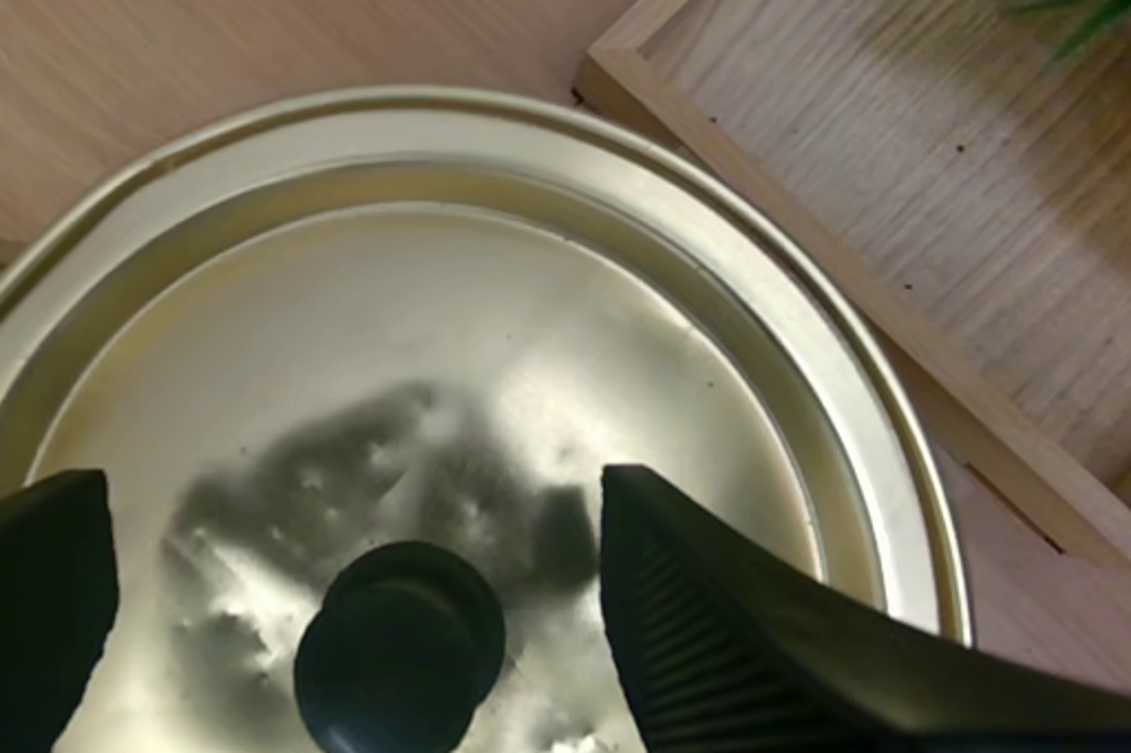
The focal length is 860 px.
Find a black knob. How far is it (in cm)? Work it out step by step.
Position in the image: (400, 659)
Edges: (316, 613), (478, 705)
Size in pixels = sqrt((478 - 316)^2 + (705 - 613)^2) = 186 px
Actual size: about 2.3 cm
Depth = focal length * actual size / size in pixels = 860 * 2.3 / 186 = 10.6 cm
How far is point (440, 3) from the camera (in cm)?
21.8
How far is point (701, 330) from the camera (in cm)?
13.8
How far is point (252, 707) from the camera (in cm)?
12.9
